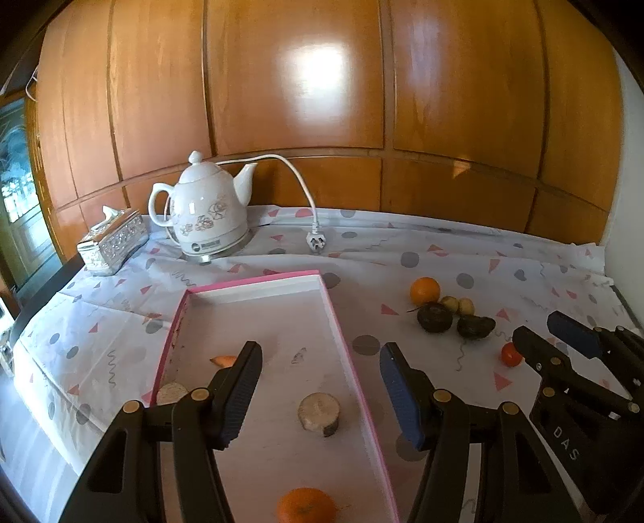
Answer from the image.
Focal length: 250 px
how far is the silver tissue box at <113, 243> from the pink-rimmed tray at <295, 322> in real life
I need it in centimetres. 46.3 cm
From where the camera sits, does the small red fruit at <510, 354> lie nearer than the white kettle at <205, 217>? Yes
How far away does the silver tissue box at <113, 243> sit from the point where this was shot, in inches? 15.8 in
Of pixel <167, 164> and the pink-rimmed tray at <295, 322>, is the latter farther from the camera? No
